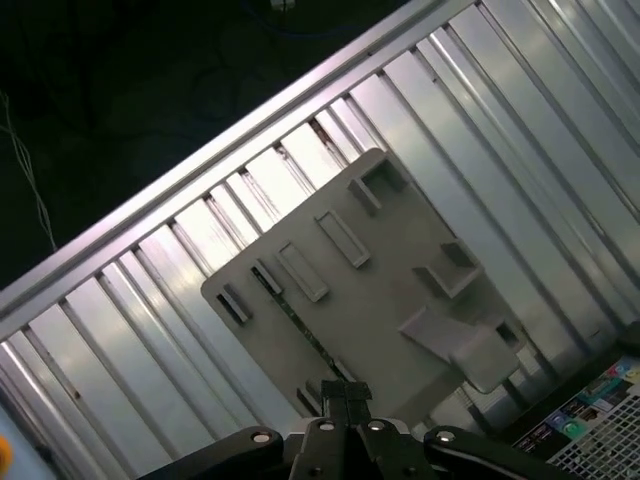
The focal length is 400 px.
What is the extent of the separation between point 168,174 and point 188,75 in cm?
95.3

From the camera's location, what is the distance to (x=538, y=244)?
36.7cm

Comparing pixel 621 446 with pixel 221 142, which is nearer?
pixel 621 446

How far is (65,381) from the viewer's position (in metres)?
0.35

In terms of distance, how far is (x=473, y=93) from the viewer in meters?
0.37

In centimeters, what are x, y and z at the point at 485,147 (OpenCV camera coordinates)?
(15.7, -9.2, 37.0)

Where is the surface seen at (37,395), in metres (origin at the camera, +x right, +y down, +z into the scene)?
(-0.250, 0.133, 0.348)

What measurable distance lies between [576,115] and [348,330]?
297 millimetres

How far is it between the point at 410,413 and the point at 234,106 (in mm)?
1045

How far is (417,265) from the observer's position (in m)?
0.35

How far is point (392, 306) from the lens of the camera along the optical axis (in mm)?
353

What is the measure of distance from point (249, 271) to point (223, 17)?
111.3 cm

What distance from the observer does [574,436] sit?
12.11 inches

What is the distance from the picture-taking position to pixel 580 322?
14.40 inches

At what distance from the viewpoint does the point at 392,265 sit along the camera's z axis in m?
0.35

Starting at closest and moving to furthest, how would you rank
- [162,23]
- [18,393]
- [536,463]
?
[536,463] < [18,393] < [162,23]

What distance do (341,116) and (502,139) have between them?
6.03 inches

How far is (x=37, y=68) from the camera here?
3.773 feet

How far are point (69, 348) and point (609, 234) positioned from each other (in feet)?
1.67

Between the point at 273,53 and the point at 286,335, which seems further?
the point at 273,53

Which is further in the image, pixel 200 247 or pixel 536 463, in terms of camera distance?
pixel 200 247

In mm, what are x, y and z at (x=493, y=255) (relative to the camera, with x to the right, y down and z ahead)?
(162, 9, 366)

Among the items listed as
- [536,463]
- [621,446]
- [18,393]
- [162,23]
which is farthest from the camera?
[162,23]
